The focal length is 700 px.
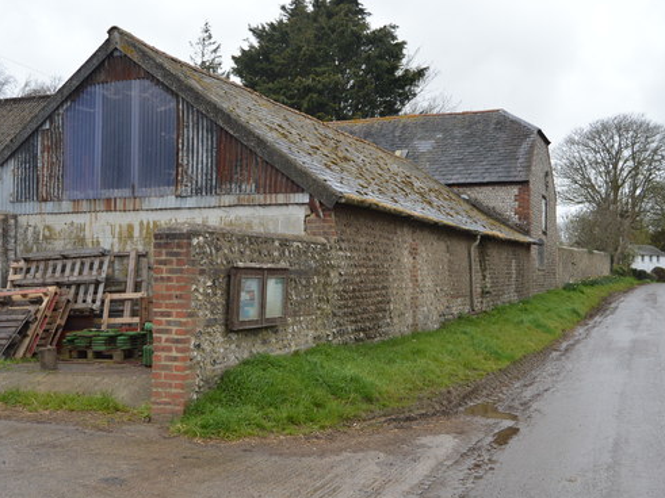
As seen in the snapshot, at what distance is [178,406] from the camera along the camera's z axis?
7.47 m

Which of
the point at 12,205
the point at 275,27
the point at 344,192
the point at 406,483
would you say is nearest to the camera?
the point at 406,483

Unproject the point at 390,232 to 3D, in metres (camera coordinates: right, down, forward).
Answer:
(1.07, -0.31, 13.00)

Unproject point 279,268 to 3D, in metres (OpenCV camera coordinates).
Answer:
(-0.69, 0.26, 9.22)

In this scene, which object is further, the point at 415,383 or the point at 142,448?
the point at 415,383

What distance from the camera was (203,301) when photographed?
25.4 ft

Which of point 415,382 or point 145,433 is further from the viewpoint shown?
point 415,382

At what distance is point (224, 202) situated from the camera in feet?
38.3

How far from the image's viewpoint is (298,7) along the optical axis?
1702 inches

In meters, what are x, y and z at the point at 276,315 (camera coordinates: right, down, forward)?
(-0.72, 0.87, 9.15)

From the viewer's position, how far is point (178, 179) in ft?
39.5

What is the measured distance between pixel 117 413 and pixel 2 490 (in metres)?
2.59

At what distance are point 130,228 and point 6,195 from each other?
9.67 ft

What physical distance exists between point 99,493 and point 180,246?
9.51 ft

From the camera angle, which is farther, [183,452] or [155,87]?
[155,87]

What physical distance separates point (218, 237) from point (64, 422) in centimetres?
261

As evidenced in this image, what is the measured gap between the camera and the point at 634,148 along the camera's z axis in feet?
168

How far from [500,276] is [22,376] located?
51.1 feet

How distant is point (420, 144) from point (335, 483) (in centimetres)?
2515

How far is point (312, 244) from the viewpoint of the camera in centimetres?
1036

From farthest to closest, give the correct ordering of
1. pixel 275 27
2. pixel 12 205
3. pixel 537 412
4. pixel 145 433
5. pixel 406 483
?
pixel 275 27
pixel 12 205
pixel 537 412
pixel 145 433
pixel 406 483

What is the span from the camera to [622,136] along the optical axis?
2021 inches

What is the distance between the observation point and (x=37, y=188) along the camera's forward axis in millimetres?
13237
